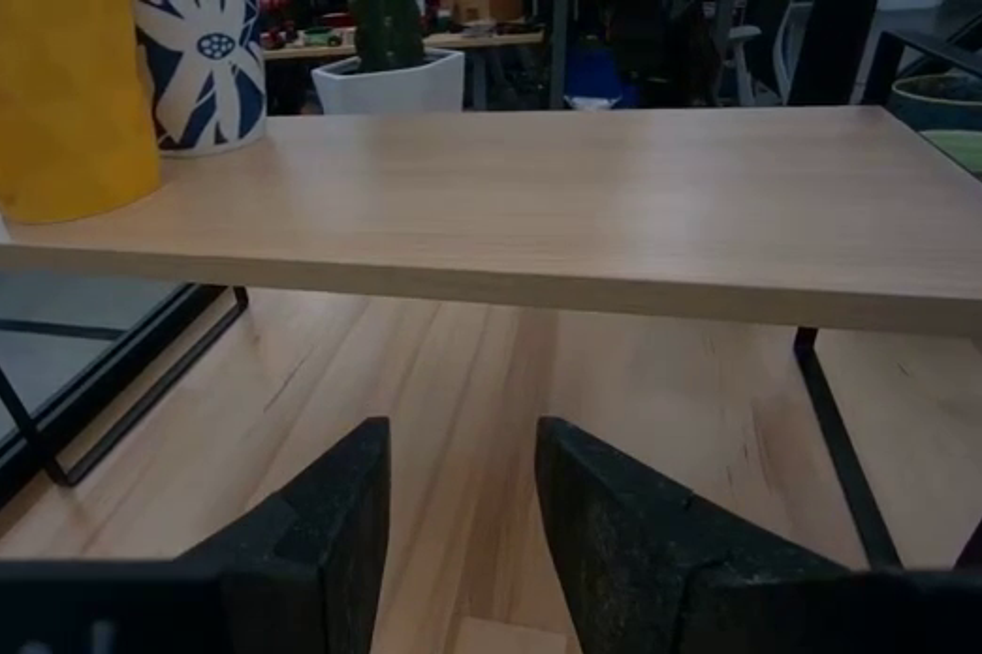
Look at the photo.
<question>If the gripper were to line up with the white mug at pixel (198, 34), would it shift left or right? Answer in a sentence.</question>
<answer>To reach the white mug at pixel (198, 34), the hand has to go left.</answer>
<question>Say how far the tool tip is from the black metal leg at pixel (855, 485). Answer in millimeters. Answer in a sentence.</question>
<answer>The separation between the fingertips and the black metal leg at pixel (855, 485) measures 261 mm.</answer>
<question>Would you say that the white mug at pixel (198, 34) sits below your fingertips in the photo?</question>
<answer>No.</answer>
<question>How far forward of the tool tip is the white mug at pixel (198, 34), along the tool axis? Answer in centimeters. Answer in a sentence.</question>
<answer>Projected onto the approach axis, the distance from the fingertips to the white mug at pixel (198, 34) comes to 21.8 cm.</answer>
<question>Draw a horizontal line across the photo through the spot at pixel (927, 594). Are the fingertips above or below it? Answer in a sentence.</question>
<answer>In the photo, the fingertips are above the spot at pixel (927, 594).</answer>
